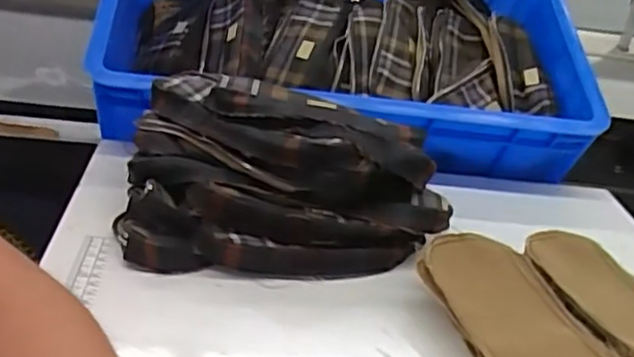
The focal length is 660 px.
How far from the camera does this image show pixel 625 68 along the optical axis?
3.417 feet

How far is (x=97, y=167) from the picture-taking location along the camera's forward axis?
1.983 ft

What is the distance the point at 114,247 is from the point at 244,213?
0.341 feet

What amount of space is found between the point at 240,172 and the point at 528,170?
343 mm

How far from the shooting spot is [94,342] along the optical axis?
33.0 cm

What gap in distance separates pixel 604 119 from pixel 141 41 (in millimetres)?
531

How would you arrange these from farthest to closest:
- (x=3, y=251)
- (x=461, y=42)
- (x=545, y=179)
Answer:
(x=461, y=42) → (x=545, y=179) → (x=3, y=251)

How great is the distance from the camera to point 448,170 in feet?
2.347

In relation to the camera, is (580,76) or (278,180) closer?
(278,180)

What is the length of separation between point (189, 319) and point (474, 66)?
476 millimetres

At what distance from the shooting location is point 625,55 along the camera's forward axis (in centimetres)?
105.2

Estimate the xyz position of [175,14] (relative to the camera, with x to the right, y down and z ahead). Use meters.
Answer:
(-0.181, -0.209, 0.837)

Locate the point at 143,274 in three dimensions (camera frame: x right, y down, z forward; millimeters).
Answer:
(-127, 70, 477)

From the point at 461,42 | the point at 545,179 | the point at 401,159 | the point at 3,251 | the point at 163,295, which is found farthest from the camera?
the point at 461,42

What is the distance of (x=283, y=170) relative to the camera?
0.505 meters

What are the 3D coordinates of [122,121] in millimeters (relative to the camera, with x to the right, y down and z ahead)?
(-190, -56, 637)

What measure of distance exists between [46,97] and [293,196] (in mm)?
445

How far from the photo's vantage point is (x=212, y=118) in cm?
52.9

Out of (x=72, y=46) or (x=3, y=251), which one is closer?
(x=3, y=251)

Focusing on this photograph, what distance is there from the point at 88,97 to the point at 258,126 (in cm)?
37.8

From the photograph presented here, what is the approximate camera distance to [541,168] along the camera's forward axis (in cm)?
70.5

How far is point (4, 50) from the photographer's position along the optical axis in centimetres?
86.1

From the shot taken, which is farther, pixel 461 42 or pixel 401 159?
pixel 461 42
